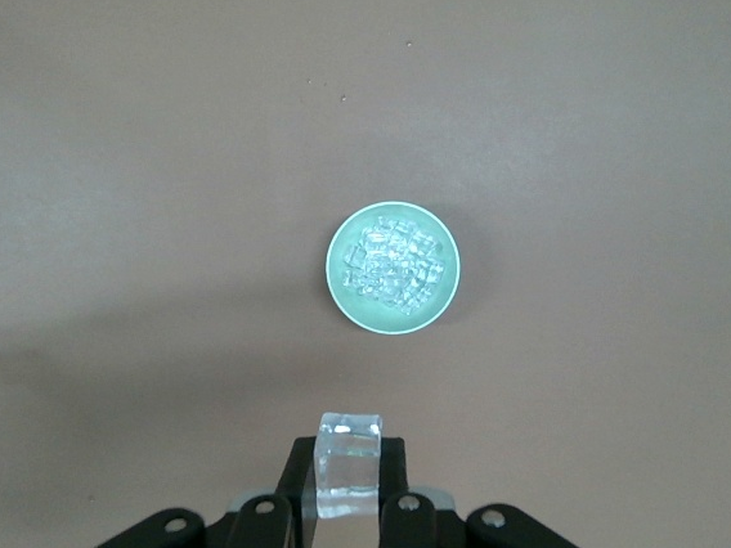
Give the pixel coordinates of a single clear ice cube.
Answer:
(349, 465)

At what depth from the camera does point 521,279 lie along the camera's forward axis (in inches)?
21.51

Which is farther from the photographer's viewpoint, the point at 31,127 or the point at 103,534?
the point at 103,534

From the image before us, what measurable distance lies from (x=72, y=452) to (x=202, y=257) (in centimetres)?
29.2

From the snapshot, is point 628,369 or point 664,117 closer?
point 664,117

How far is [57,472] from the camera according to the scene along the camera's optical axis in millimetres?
607

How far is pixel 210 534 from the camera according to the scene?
0.114 metres

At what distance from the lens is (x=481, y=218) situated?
54.0 centimetres

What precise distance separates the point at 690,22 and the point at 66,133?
0.670m

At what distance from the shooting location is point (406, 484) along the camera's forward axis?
0.417 ft

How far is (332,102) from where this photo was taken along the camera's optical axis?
533 mm

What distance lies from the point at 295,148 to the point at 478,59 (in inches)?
8.41

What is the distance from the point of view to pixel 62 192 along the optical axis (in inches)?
22.06

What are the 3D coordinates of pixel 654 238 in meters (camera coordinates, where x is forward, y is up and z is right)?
(0.533, 0.039, 0.316)

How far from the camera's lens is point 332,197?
54.6 centimetres

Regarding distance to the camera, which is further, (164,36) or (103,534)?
(103,534)

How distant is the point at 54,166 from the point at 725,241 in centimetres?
74.1

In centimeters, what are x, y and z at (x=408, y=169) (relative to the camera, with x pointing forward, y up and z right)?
(53.8, 11.3, 4.7)
